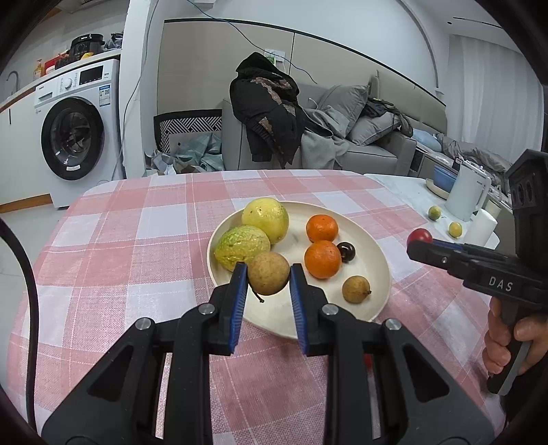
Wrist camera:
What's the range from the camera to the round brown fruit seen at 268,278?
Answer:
about 11.1 centimeters
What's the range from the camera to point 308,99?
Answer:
about 154.1 centimeters
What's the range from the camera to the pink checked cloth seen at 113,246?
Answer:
about 21.5 centimeters
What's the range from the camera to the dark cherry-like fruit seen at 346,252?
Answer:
about 23.1 centimeters
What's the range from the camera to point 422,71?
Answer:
about 176.8 centimeters
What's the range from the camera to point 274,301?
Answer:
about 18.7 centimeters
